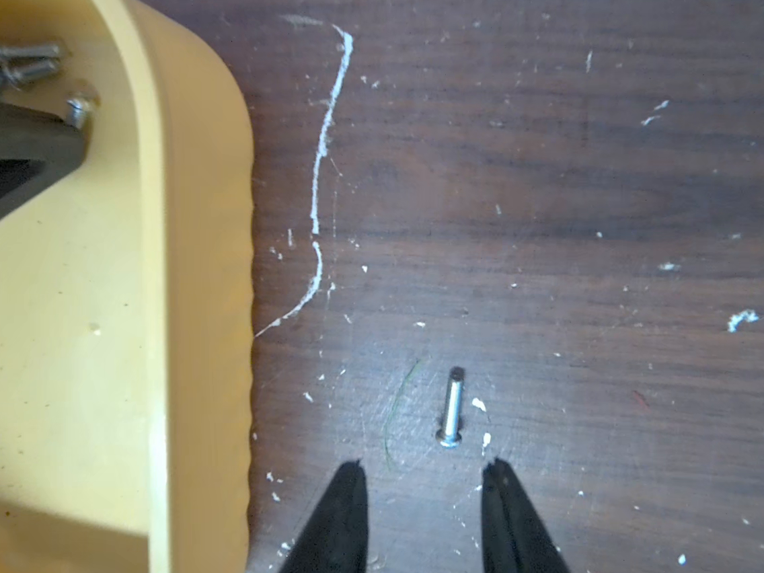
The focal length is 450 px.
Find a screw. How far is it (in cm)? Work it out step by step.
Position in the image: (449, 437)
Endpoints: (447, 447), (452, 368)
Size in pixels = sqrt((452 - 447)^2 + (447 - 368)^2) = 79 px
Physical size ≈ 2.8 cm
Distance from the camera = focal length * physical size / size in pixels = 450 * 2.8 / 79 = 15.9 cm
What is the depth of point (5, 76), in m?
0.17
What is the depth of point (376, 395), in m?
0.17
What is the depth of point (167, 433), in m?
0.10
